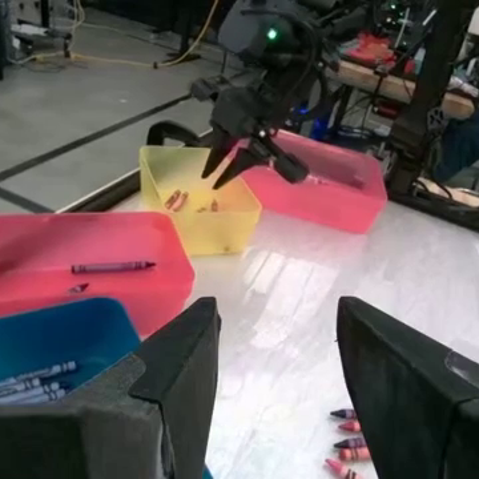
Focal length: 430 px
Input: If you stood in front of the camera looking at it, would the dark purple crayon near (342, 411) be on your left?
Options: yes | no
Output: yes
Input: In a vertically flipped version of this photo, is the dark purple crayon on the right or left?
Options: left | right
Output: right
